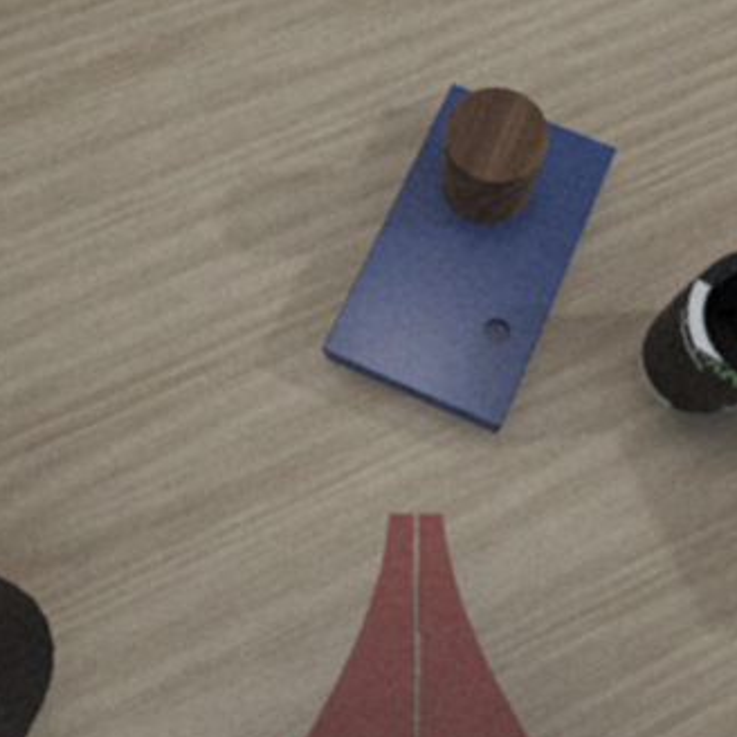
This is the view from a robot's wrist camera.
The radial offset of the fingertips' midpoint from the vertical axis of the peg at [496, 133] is 11 cm.
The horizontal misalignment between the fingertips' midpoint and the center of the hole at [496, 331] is 6 cm.
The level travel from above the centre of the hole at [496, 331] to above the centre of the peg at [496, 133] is 5 cm.
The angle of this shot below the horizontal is 78 degrees.
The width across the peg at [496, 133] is 3 cm.
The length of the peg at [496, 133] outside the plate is 3 cm.
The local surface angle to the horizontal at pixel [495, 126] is 0 degrees.
